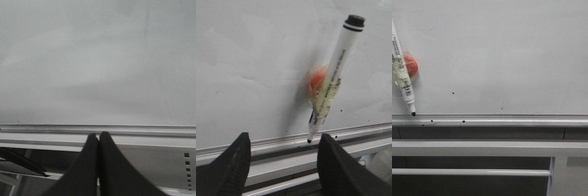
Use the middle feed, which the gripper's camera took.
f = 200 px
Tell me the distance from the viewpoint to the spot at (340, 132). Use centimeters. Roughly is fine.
29 centimeters.
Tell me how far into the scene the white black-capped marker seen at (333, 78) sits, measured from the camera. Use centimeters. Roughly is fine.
17 centimeters.
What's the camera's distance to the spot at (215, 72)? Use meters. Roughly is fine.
0.16 meters.
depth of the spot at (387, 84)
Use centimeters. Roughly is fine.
27 centimeters.
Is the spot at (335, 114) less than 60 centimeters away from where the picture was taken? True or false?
True.
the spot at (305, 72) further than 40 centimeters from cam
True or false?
False.
